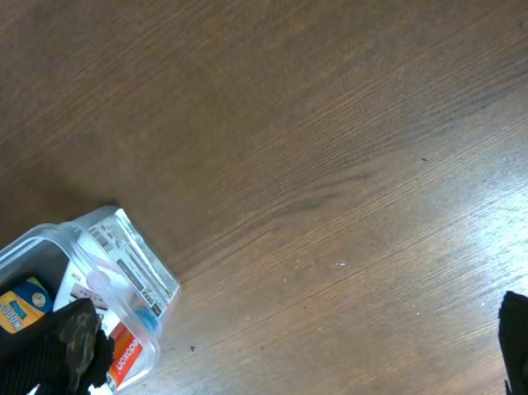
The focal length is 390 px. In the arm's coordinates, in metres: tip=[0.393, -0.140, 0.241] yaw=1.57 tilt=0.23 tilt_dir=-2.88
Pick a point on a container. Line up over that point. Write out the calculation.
Container: pixel (98, 244)
Spot straight below the gripper: (303, 160)
Offset right in the picture ≈ -0.156 m
Offset up in the picture ≈ -0.057 m
Picture right, in the arm's axes = (cos(yaw), sin(yaw)) = (cos(1.57), sin(1.57)) = (0.001, 1.000)
Picture up, in the arm's axes = (-sin(yaw), cos(yaw)) = (-1.000, 0.001)
Move = offset right * picture right + offset up * picture up = -0.156 * (0.001, 1.000) + (-0.057) * (-1.000, 0.001) = (0.057, -0.156) m
Goal = tip + move = (0.393, -0.140) + (0.057, -0.156) = (0.450, -0.296) m
Distance to move = sqrt(0.057^2 + (-0.156)^2) = 0.166 m
Lined up to begin with (within 0.02 m)? 0.166 >= 0.02, so no
